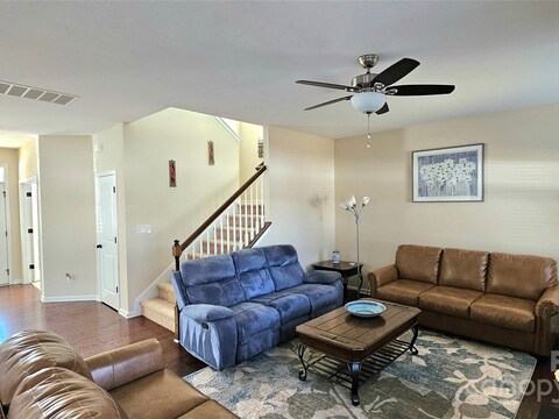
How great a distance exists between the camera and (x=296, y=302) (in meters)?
3.72

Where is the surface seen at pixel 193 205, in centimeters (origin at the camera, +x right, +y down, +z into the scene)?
(-139, -7, 556)

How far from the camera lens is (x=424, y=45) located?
228 centimetres

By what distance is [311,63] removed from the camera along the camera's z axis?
2570 mm

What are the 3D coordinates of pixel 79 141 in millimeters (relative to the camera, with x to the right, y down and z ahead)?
(-3255, -1116, 5688)

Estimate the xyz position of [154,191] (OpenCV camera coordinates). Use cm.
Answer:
(-182, -27, 503)

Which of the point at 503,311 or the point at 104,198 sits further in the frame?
the point at 104,198

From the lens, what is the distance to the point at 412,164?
4.82 meters

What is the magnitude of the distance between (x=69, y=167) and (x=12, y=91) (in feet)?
8.64

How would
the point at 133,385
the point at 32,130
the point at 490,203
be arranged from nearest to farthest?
the point at 133,385 < the point at 490,203 < the point at 32,130

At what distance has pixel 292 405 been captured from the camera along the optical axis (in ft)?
8.29

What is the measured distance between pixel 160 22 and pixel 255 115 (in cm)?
226

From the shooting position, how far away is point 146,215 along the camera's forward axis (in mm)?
4925

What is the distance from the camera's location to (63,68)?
2722 mm

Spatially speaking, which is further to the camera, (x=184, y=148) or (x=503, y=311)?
(x=184, y=148)

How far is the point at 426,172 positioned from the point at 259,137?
124 inches

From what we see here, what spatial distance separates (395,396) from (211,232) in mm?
3717

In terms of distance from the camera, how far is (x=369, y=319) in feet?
9.96

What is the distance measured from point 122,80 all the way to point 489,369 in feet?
13.6

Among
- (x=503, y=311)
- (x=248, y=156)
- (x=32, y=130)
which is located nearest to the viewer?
(x=503, y=311)

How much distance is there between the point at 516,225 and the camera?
3.93 metres

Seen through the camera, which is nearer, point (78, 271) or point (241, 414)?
point (241, 414)

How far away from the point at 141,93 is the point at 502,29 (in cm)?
304
